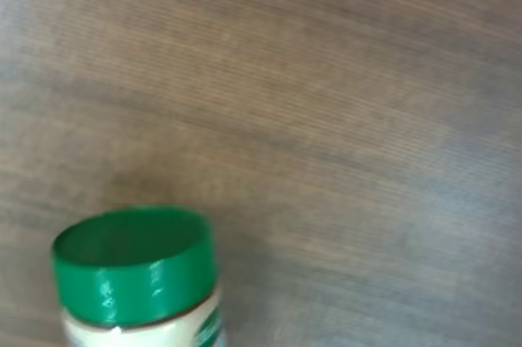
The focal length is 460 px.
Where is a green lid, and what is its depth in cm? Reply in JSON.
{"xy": [107, 295], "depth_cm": 16.3}
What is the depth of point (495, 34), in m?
0.20
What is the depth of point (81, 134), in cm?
21.0
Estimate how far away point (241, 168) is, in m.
0.21
